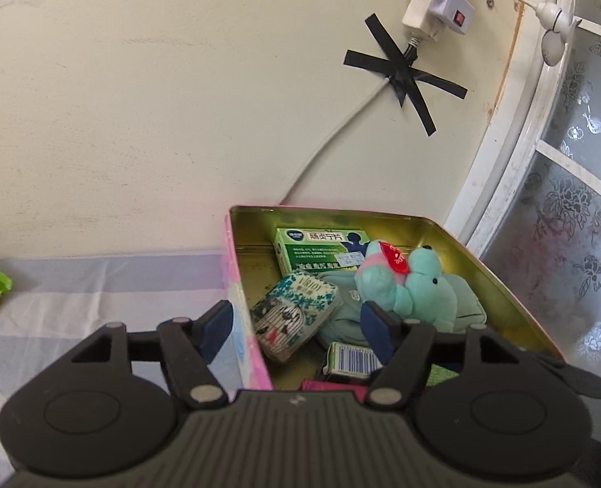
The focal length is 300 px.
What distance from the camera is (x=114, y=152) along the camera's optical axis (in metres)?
0.25

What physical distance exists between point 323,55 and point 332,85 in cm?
3.6

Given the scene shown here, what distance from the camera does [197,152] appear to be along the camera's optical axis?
0.947 ft

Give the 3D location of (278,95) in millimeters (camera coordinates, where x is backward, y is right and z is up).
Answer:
(-287, -22, 153)

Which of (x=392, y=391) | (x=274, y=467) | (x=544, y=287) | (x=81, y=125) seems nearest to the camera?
(x=274, y=467)

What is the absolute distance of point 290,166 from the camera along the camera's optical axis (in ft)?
1.13

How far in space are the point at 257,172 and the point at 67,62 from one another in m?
0.24

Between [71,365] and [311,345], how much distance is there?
22.9 centimetres

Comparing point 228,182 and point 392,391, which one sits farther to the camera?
point 228,182

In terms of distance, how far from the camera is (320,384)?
0.18 metres

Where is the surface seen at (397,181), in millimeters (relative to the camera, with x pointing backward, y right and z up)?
(-434, 146, 93)

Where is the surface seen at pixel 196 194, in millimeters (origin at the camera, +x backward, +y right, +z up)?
(-316, -114, 54)

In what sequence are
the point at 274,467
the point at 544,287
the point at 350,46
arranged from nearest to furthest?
the point at 274,467, the point at 350,46, the point at 544,287

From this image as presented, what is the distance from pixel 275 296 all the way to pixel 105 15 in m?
0.30

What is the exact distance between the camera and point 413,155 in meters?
0.42

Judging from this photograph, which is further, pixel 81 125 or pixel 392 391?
pixel 81 125

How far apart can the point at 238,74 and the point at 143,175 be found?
0.14 m

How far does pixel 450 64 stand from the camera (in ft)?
1.12

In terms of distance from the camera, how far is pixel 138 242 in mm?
318

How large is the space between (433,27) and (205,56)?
0.25m

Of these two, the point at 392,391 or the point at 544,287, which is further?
the point at 544,287

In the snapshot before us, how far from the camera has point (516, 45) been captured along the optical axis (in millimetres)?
350

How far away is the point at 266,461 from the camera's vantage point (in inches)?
1.64
